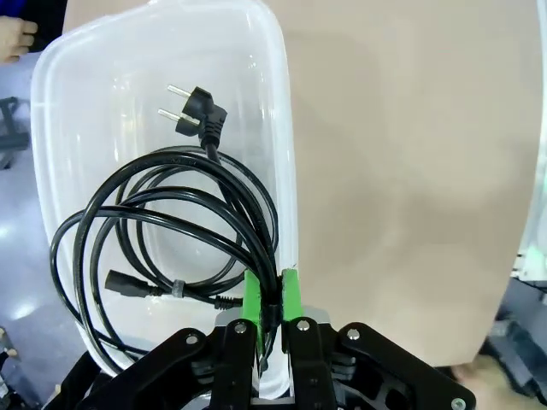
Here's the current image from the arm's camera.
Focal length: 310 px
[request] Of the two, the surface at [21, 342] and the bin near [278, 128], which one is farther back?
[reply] the surface at [21, 342]
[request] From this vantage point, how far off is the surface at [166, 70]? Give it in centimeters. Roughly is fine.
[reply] 28 centimeters
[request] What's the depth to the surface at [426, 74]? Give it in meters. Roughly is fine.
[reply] 0.27 meters
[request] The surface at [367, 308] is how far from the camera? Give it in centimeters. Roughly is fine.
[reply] 34 centimeters
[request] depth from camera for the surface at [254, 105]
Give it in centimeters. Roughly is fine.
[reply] 29 centimeters
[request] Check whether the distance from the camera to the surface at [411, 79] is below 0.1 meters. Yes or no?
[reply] no
